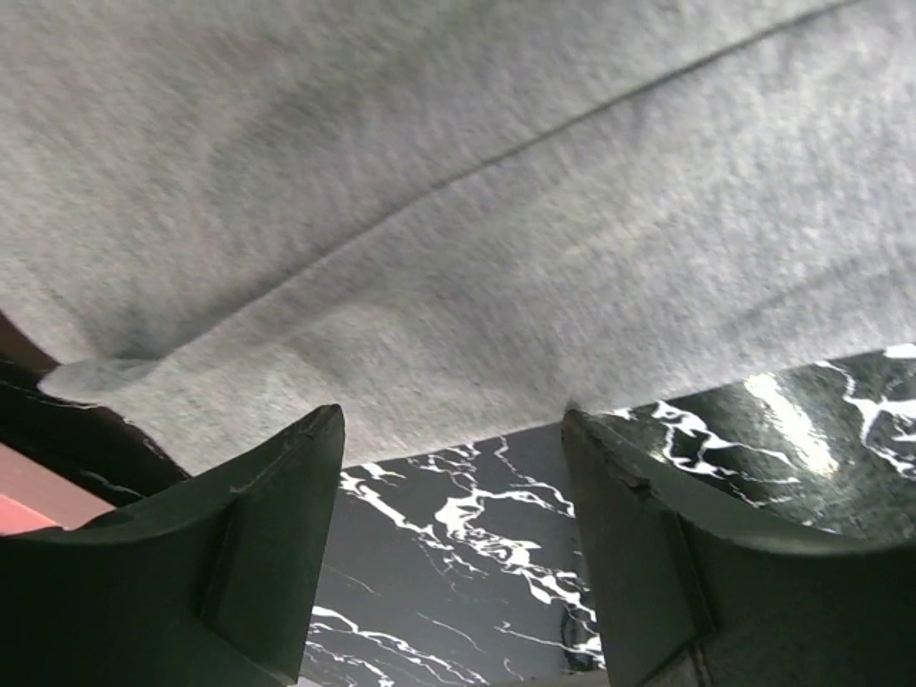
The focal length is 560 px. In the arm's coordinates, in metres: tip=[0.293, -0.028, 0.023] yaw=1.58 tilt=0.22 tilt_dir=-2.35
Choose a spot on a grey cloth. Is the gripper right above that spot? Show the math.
Grey cloth: at (450, 221)
Spot straight below the gripper: (461, 385)
Gap right in the picture ≈ -0.002 m
Gap up in the picture ≈ 0.055 m
Picture right, in the arm's axes = (cos(yaw), sin(yaw)) = (cos(1.58), sin(1.58)) = (-0.009, 1.000)
Picture up, in the arm's axes = (-sin(yaw), cos(yaw)) = (-1.000, -0.009)
Move = gap right * picture right + gap up * picture up = -0.002 * (-0.009, 1.000) + 0.055 * (-1.000, -0.009) = (-0.055, -0.002) m
Goal = tip + move = (0.293, -0.028) + (-0.055, -0.002) = (0.238, -0.030) m
Length of the move = sqrt((-0.055)^2 + (-0.002)^2) = 0.055 m
Lined up (within 0.02 m)? 0.055 >= 0.02, so no
